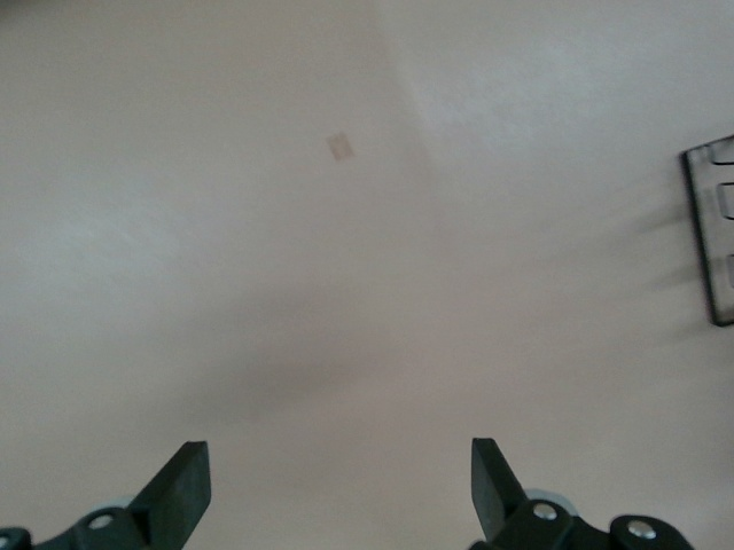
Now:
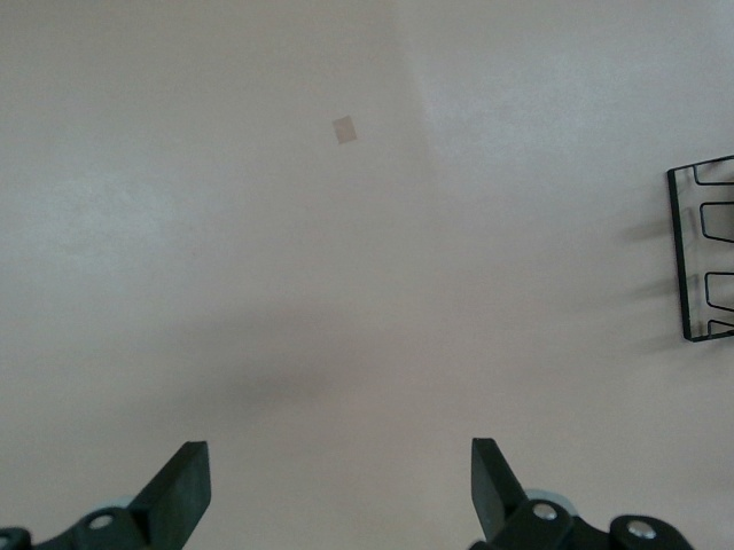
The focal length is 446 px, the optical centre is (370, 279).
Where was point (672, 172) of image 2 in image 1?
[685, 154]
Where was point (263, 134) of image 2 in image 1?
[258, 159]
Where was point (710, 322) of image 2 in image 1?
out of view
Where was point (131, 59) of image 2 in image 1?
[116, 97]
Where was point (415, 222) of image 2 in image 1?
[422, 233]
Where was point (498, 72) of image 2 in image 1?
[493, 70]
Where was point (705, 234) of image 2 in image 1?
[726, 215]
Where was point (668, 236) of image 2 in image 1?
[686, 221]
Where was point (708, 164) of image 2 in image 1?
[722, 142]
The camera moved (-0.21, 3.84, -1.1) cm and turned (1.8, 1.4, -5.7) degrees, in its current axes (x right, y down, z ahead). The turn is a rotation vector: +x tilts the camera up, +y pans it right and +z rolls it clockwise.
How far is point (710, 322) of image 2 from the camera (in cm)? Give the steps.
Same point in image 1: out of view, so can't triangulate
Depth by eye ≈ 56.9 cm
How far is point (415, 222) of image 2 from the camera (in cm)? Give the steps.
Same point in image 1: (422, 233)
Lens distortion: small
Corrected for the turn = (422, 233) rotated by (-1.8, -1.4, 5.7) degrees = (414, 252)
Disparity in y = 252 − 222 = 30 px
Pixels from centre = 252 − 279 = -27 px
Depth = (focal length × move down − pixels from centre × move ahead) / disparity = (446 × 3.84 − (-27) × (-1.1)) / 30 = (1712.64 − 29.7) / 30 = 1682.94 / 30 = 56.1 cm
